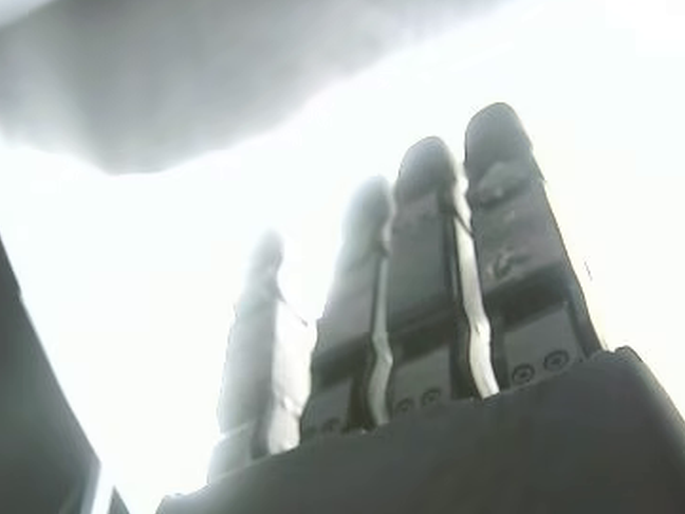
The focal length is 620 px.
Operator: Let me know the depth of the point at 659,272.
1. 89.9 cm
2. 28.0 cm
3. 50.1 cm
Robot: 2
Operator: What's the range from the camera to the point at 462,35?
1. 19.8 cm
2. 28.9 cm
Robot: 2
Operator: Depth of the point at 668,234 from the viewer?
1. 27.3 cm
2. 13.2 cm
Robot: 1
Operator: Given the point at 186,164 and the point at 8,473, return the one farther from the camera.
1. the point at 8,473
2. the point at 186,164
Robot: 1
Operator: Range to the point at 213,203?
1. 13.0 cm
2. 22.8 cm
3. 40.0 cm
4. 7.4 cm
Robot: 3
